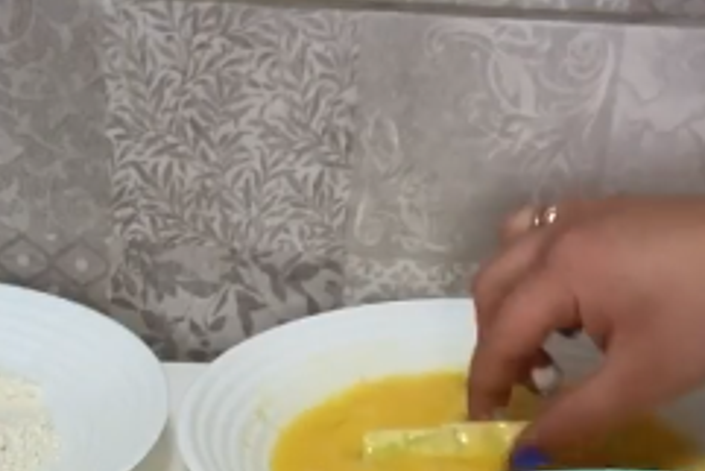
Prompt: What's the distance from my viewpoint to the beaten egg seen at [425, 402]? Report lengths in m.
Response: The camera is 0.884 meters from the beaten egg seen at [425, 402].

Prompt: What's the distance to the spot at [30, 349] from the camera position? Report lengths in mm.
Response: 911 millimeters.

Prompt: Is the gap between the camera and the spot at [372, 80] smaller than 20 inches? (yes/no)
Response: No.

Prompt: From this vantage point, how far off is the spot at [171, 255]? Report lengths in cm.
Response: 93.6 centimeters.

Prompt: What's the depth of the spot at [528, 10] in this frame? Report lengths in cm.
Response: Somewhere near 87.1 centimeters.

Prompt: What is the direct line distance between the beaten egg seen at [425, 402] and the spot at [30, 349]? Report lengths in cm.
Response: Straight line: 15.9 centimeters.

